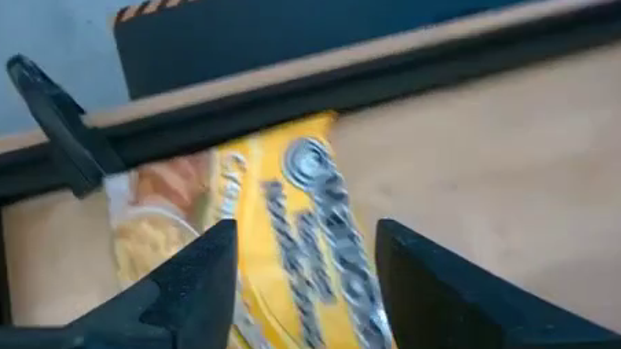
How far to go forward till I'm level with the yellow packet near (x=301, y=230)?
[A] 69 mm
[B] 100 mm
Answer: [A] 69 mm
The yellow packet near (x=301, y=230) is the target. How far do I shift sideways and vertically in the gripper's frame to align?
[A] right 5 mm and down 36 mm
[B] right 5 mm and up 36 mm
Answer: [A] right 5 mm and down 36 mm
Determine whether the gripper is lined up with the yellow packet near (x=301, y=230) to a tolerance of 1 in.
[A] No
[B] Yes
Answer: [A] No
